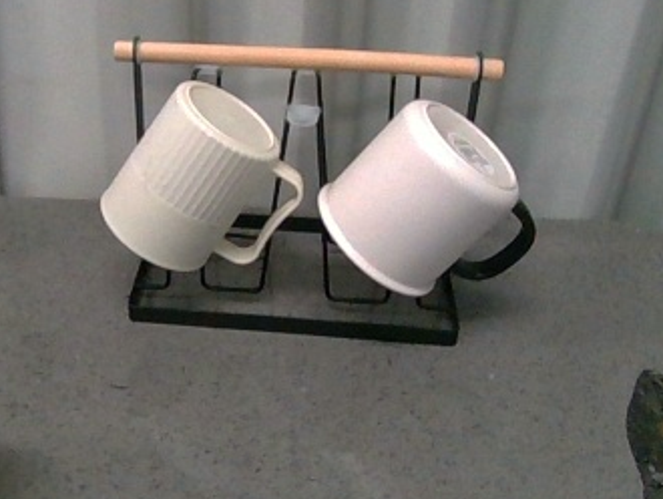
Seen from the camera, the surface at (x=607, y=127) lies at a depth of 67.9 centimeters.
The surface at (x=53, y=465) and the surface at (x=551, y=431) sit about 29.1 centimeters from each other.
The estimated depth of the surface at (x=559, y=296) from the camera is 61.7 centimeters.
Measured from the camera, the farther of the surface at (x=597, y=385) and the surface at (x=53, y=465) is the surface at (x=597, y=385).
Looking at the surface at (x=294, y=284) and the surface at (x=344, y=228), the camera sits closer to the surface at (x=344, y=228).
